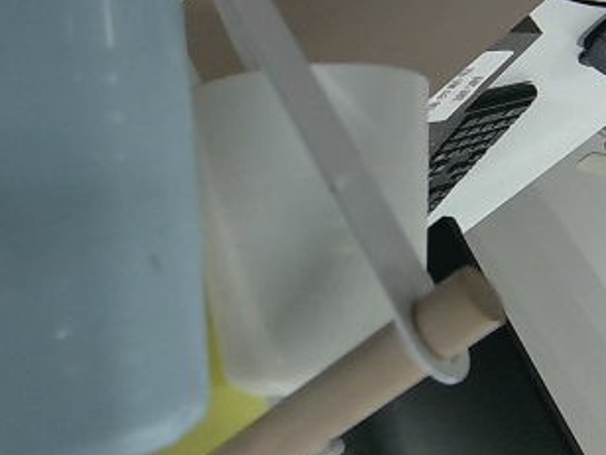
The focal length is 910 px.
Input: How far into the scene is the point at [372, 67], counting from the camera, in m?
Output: Around 0.237 m.
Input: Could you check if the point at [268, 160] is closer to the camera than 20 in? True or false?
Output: True
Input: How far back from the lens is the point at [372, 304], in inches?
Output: It's roughly 9.3 in from the lens.
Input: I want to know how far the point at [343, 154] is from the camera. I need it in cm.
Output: The depth is 20.1 cm.
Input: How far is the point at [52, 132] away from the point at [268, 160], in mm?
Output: Roughly 84 mm in a straight line.
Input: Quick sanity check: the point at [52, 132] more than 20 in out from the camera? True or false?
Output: False
